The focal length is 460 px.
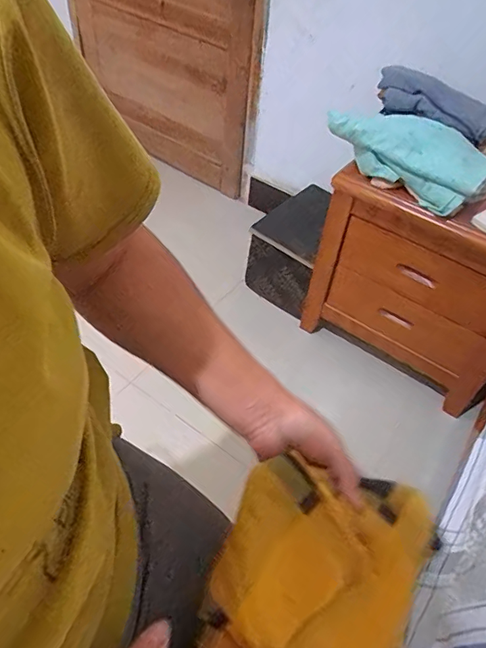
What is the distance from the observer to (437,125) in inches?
35.10

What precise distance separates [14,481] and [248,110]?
1.520 meters

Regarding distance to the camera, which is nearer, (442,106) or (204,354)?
(204,354)

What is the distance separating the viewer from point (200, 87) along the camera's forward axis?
1.530 m

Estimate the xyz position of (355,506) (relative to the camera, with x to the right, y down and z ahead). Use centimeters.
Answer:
(9.3, 14.9, 37.9)

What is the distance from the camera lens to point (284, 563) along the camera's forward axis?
1.160 feet

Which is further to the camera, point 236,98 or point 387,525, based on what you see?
point 236,98

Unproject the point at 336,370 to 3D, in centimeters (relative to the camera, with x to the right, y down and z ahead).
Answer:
(26.9, 13.1, 130.8)

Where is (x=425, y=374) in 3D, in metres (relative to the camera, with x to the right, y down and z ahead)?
(0.456, 0.124, 1.134)

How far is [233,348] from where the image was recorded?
41.3 cm

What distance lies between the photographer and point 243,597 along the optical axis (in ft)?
1.114

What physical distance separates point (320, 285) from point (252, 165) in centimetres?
66.3

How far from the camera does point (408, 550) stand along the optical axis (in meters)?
0.380

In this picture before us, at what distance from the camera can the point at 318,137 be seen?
4.560ft

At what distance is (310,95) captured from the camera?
1.383 metres

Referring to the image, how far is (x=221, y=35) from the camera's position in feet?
4.500

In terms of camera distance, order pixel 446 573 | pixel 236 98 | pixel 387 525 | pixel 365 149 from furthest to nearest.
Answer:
pixel 236 98 → pixel 365 149 → pixel 446 573 → pixel 387 525

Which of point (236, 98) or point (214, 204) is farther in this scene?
point (214, 204)

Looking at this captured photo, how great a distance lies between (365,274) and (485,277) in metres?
0.270

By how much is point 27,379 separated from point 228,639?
0.890 ft

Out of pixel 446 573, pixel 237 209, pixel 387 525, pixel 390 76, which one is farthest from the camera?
pixel 237 209

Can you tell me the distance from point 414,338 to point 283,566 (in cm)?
83.9

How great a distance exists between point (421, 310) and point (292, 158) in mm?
736
